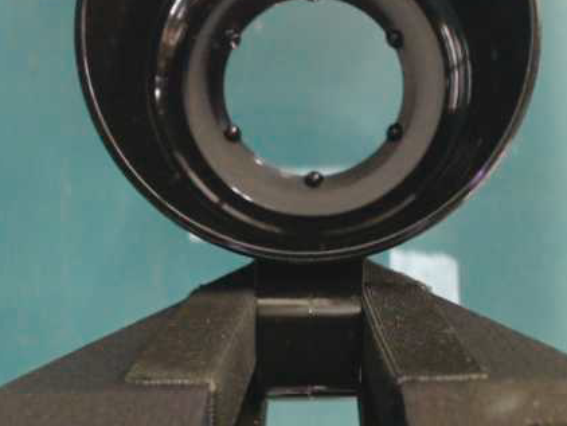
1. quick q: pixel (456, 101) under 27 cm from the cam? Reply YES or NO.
YES
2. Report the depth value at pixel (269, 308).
12.8 cm
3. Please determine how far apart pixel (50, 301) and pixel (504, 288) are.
12.1 cm
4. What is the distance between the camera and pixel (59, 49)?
23.7 cm
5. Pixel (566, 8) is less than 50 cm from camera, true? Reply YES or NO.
YES
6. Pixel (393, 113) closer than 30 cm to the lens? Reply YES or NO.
YES
